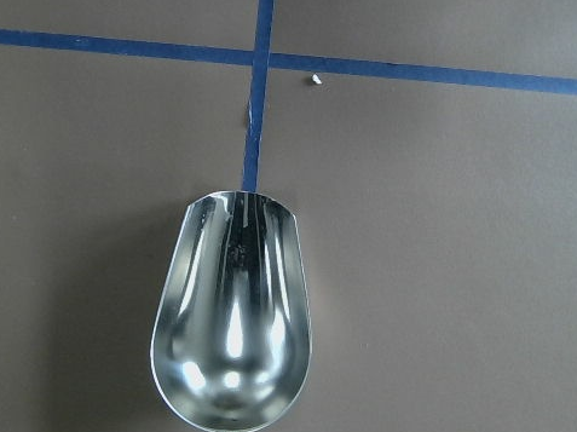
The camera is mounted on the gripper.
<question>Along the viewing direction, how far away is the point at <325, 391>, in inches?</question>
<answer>roughly 15.1 inches</answer>
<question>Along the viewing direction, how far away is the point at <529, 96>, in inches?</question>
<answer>roughly 14.9 inches</answer>
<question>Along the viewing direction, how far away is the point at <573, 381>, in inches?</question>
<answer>roughly 15.3 inches</answer>
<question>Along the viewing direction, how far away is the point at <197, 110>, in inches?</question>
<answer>roughly 14.6 inches</answer>
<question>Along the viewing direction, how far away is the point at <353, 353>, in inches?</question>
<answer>roughly 15.0 inches</answer>
